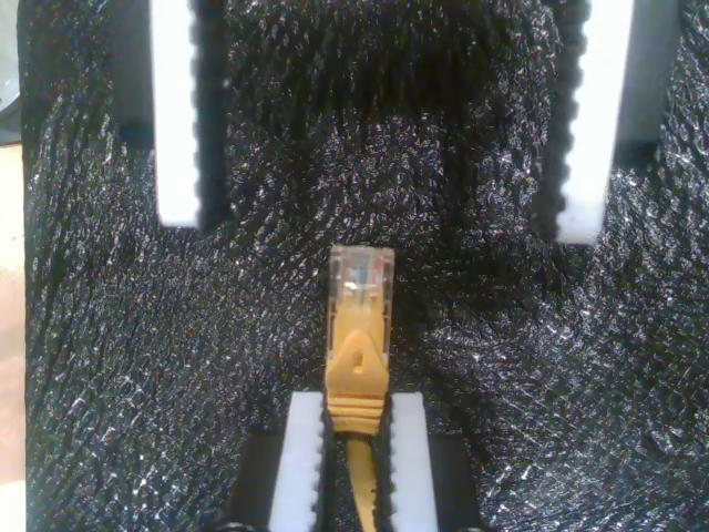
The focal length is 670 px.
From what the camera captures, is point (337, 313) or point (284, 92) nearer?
point (337, 313)

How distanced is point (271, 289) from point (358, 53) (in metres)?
0.146

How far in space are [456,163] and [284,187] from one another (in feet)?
0.327

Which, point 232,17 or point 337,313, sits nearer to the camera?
point 337,313

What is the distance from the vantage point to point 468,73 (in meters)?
0.386

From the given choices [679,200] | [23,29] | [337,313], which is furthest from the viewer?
[23,29]

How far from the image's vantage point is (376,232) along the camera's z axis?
1.248 ft

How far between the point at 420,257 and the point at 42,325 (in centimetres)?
22.6

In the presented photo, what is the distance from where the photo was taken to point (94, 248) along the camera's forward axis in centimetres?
40.1

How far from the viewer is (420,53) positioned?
391mm

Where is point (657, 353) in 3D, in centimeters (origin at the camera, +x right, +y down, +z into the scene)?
(15.4, 4.7, 35.6)

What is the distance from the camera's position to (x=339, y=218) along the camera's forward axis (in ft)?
1.258

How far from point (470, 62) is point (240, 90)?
13.5 cm

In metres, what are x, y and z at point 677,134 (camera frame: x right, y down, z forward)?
(0.171, -0.070, 0.370)

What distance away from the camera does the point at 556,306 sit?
1.197ft

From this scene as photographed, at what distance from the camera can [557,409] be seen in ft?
1.169

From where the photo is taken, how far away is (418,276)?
374 millimetres
